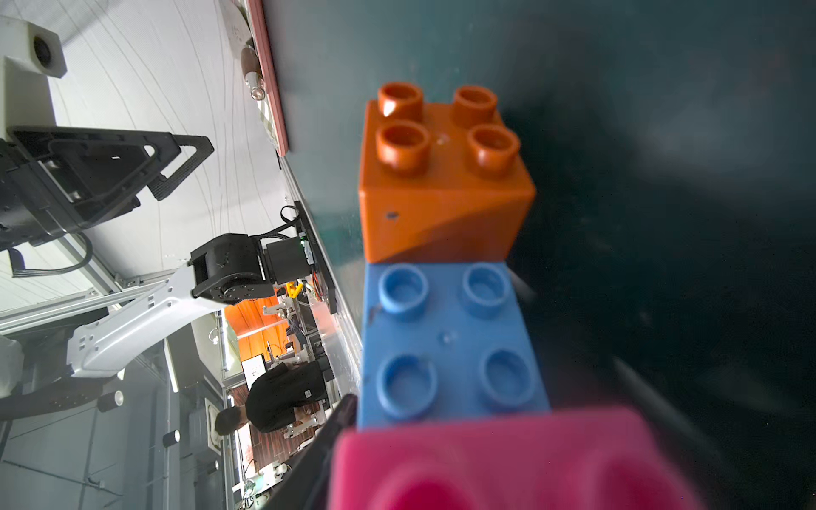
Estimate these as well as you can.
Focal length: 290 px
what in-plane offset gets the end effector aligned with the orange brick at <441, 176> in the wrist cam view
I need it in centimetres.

right 0.6 centimetres / up 7.5 centimetres

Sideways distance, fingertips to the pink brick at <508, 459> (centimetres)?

right 1.4 centimetres

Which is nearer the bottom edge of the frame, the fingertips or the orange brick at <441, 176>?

the fingertips

